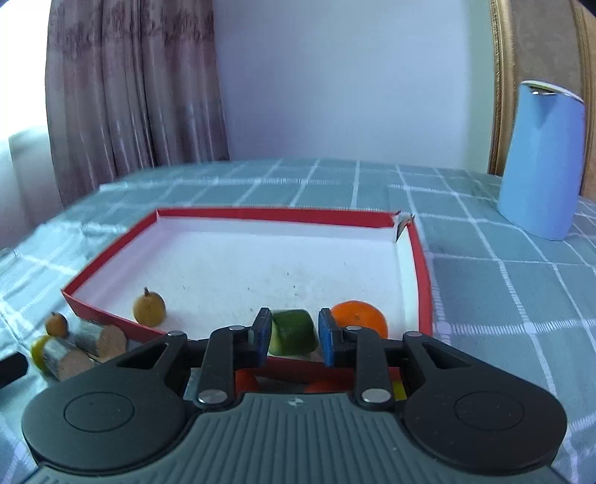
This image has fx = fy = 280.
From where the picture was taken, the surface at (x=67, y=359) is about 0.135 meters away.
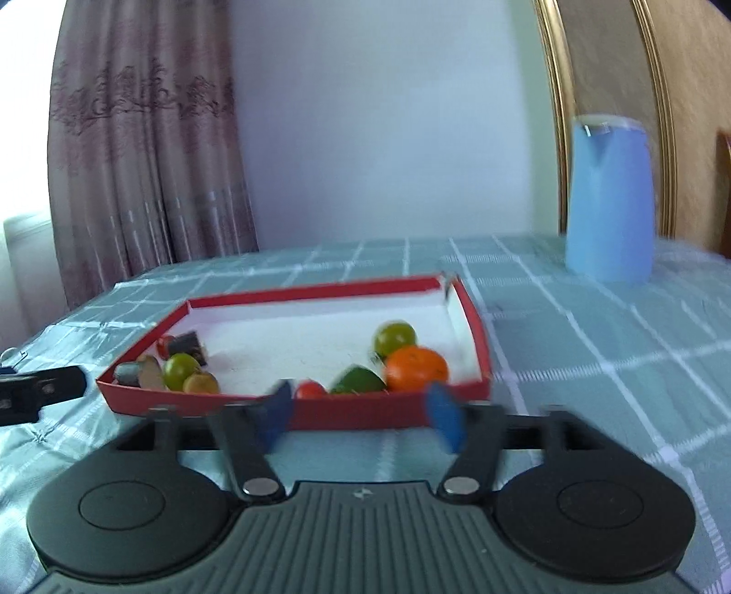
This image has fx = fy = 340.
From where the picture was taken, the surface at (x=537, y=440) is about 0.078 meters away.
